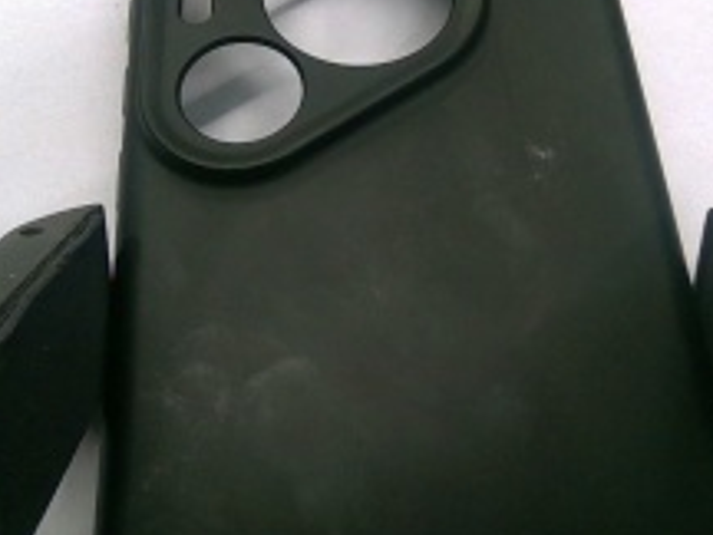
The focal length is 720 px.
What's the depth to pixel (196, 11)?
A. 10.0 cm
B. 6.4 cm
A. 10.0 cm
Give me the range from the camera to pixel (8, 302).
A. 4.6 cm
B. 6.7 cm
B. 6.7 cm
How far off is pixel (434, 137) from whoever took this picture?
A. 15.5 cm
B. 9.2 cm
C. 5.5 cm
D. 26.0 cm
B. 9.2 cm
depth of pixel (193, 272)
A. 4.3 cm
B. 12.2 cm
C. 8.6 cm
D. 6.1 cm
C. 8.6 cm
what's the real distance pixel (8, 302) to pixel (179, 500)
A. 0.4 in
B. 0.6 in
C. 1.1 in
C. 1.1 in
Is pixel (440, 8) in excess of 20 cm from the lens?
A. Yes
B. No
B. No
